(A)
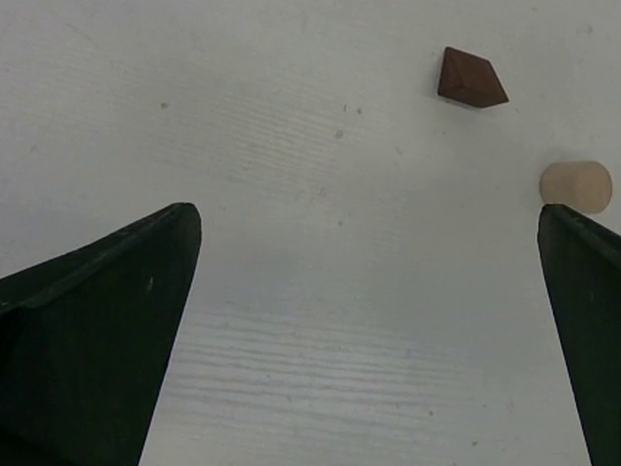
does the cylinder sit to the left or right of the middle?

Right

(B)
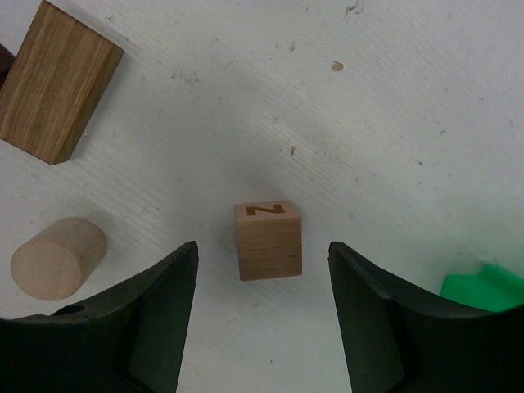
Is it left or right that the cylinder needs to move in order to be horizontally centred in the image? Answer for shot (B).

Right

